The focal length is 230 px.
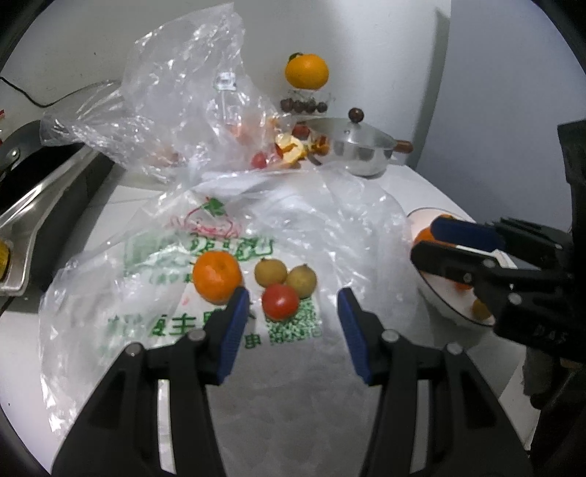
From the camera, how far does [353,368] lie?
0.454 ft

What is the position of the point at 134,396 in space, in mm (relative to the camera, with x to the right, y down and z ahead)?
(-47, 48, 42)

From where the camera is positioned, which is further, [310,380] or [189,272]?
[189,272]

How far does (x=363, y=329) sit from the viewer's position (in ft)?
0.28

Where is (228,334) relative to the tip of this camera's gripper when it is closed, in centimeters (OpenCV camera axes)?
(-2.5, 0.4, -4.8)

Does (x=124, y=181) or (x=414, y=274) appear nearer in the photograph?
(x=414, y=274)

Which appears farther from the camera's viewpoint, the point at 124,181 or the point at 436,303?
the point at 124,181

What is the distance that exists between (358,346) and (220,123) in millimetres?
280

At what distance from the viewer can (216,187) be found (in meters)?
0.20

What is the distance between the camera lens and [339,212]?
183mm

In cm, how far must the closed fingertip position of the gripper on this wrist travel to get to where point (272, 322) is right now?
4.7

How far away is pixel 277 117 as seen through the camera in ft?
1.27

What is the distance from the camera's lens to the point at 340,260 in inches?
7.67

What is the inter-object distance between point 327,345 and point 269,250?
10.5cm

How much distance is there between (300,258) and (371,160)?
0.22 m

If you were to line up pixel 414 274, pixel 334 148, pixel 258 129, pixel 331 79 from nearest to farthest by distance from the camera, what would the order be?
pixel 414 274
pixel 258 129
pixel 334 148
pixel 331 79

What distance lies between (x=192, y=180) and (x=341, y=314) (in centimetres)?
17.7

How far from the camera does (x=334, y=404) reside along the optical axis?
0.389ft

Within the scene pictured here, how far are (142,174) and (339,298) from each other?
0.37 m

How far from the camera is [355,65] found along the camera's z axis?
49.6cm

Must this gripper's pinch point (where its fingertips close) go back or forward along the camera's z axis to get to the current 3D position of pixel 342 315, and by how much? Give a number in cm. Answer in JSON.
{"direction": "back", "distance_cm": 1.9}

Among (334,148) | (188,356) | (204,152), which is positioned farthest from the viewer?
(334,148)

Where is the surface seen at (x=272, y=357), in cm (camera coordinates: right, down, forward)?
(-1.4, 8.5, 14.2)

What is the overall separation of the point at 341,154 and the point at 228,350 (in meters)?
0.32

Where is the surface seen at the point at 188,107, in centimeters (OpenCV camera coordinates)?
(-12.6, -15.9, 22.1)

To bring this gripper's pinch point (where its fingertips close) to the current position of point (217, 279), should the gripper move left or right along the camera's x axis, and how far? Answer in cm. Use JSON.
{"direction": "left", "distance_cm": 5.3}

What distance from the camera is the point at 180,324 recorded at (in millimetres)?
151
